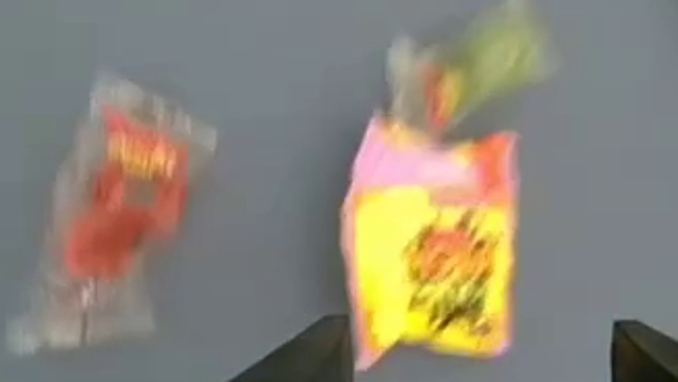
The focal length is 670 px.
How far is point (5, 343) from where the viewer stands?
20.4 cm

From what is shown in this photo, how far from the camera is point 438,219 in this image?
217 millimetres

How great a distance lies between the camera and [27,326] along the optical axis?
206mm

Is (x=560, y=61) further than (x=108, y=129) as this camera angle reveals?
Yes

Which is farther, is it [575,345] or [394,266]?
[575,345]

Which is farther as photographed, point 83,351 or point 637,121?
point 637,121

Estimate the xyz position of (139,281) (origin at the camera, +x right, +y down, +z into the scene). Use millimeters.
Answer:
(-57, 27, 205)

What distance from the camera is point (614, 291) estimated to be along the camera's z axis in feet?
0.846

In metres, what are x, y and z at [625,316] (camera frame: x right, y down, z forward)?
(0.116, 0.051, 0.259)

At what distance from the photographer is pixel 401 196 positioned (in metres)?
0.216

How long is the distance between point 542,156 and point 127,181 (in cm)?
14.5

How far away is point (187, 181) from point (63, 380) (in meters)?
0.069

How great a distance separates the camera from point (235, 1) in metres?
0.221

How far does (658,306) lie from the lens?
0.263m

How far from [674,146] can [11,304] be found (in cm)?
24.6

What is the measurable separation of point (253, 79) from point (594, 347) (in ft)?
0.538

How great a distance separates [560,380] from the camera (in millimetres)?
251

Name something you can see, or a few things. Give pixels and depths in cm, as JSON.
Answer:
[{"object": "yellow packet", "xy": [430, 254], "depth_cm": 21.6}]
